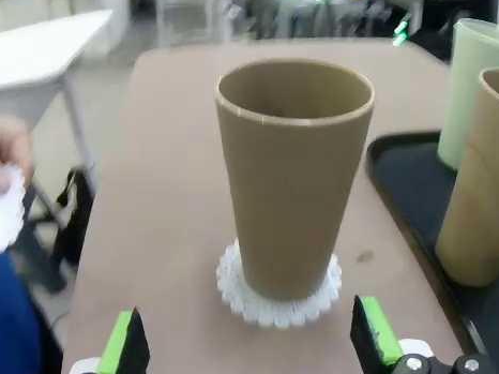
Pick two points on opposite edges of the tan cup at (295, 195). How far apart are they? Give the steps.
True size ≈ 16.1 cm
Edges: (295, 60), (295, 298)
Apparent size = 298 - 60 = 238 px
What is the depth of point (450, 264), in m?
0.275
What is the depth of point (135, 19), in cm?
431.4
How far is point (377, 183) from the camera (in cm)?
37.1
